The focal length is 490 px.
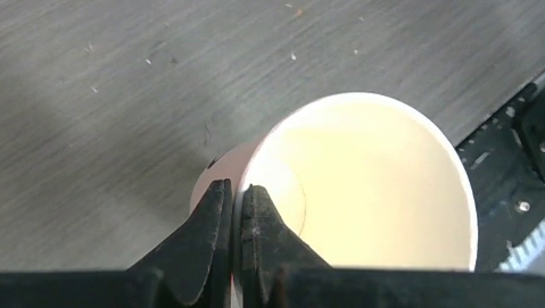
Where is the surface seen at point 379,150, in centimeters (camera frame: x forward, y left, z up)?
(17.9, -3.8, 0.1)

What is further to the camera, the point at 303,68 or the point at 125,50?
the point at 303,68

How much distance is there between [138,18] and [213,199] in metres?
0.18

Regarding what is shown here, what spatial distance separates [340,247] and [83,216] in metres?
0.15

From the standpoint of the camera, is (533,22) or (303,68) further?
(533,22)

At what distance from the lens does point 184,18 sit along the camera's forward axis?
286 mm

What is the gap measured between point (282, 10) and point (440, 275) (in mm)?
297

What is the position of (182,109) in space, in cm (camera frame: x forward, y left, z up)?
(28.9, 5.4, 2.6)

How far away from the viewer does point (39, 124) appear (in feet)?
0.83

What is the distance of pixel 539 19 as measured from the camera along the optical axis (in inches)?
16.75

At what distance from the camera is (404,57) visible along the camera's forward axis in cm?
36.2

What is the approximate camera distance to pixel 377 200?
19.1 cm

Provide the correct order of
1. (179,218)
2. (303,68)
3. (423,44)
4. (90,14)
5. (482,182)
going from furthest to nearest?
(482,182)
(423,44)
(303,68)
(179,218)
(90,14)

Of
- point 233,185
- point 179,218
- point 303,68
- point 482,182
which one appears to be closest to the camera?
point 233,185

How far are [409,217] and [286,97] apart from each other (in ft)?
0.51

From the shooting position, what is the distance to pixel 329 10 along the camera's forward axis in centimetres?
33.1

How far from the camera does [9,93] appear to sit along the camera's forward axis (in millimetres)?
246

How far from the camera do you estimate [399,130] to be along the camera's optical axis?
0.17 metres

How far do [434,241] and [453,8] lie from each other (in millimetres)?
263

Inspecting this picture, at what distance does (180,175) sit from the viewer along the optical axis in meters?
0.29

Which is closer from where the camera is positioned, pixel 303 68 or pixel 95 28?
pixel 95 28

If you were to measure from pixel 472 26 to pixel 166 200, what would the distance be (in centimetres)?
27.4

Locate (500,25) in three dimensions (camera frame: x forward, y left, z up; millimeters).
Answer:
(404, -184, 105)
